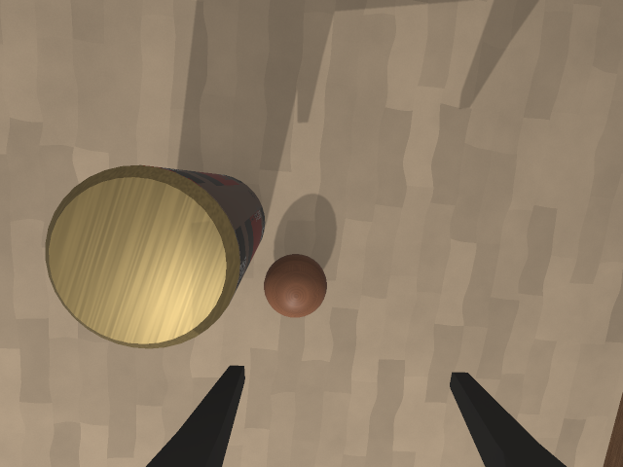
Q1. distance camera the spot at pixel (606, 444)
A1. 28.1 cm

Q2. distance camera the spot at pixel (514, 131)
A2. 23.2 cm

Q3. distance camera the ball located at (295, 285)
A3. 19.6 cm

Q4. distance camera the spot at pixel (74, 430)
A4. 24.6 cm

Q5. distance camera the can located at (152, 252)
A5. 10.7 cm

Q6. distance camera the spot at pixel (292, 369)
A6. 25.0 cm

